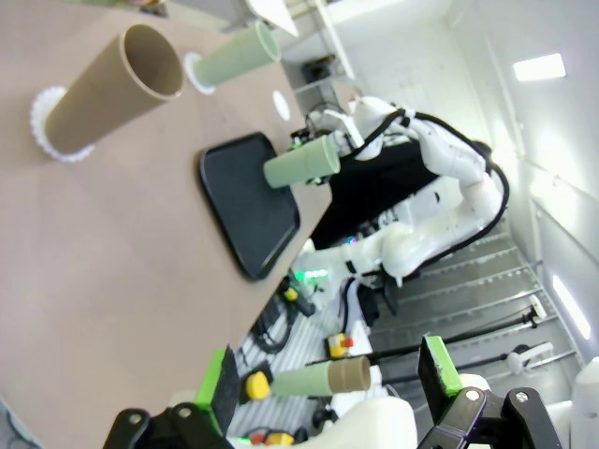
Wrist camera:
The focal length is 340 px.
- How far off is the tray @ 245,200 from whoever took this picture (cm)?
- I'd estimate 67.9 centimetres.
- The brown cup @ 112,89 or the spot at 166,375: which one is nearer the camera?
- The brown cup @ 112,89, it seems.
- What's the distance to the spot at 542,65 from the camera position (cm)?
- Estimated at 224.5 centimetres.
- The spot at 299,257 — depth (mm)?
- Around 1212 millimetres.
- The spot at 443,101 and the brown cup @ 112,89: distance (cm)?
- Roughly 558.4 centimetres.
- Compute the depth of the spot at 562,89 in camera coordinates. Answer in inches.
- I'd estimate 88.7 inches.
